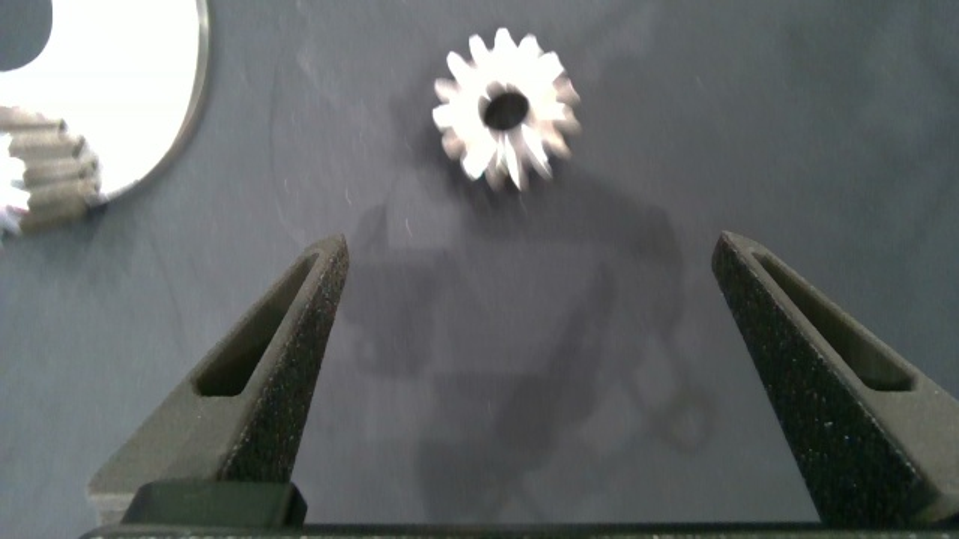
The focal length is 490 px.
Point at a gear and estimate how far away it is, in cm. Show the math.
Pixel: (504, 119)
Opposite edges: (442, 141), (566, 79)
Size in pixels = sqrt((566 - 442)**2 + (141 - 79)**2) = 139 px
True size ~ 4.2 cm
Distance = focal length * true size / size in pixels = 490 * 4.2 / 139 = 14.8 cm
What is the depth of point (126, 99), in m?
0.161
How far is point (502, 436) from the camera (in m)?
0.209
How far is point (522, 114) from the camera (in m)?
0.154
